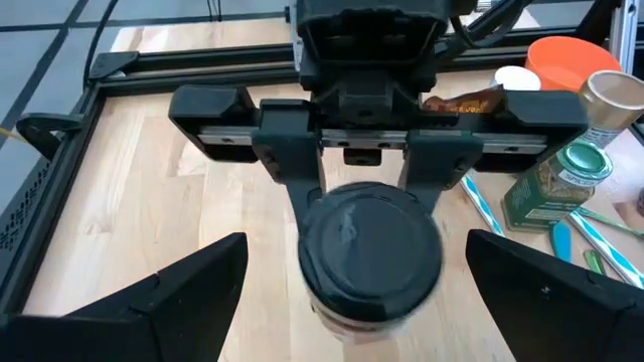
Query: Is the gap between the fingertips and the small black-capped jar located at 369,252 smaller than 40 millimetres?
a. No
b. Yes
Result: b. Yes
